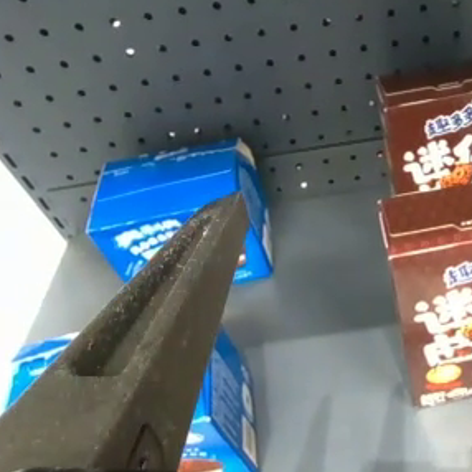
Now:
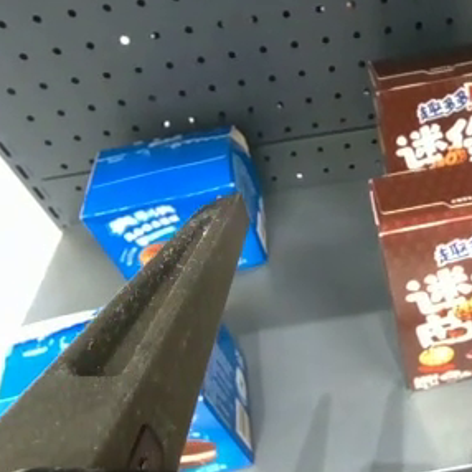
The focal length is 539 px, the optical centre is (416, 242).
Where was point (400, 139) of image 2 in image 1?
[407, 155]
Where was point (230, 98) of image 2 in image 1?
[236, 110]
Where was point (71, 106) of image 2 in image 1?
[77, 118]
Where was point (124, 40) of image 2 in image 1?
[131, 53]
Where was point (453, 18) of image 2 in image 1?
[460, 32]
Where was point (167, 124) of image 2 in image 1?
[172, 135]
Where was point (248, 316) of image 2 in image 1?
[253, 328]
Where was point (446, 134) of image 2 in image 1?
[453, 149]
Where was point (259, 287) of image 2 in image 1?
[265, 300]
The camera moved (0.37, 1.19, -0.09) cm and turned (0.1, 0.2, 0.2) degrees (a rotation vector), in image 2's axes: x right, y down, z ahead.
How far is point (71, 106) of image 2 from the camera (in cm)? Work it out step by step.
In image 1: (77, 118)
Lens distortion: too large to triangulate
Estimated depth ≈ 45.4 cm
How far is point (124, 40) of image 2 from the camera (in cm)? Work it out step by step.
In image 1: (131, 53)
Lens distortion: small
With the camera's turn undone = (131, 53) rotated by (-0.1, -0.2, -0.2) degrees = (128, 55)
Shift in y = 55 - 40 = 15 px
Pixels from centre = 55 - 242 = -187 px
Depth = (focal length × move down - pixels from centre × move ahead) / shift = (539 × 1.19 - (-187) × (-0.09)) / 15 = (641.41 - 16.83) / 15 = 624.58 / 15 = 41.6 cm
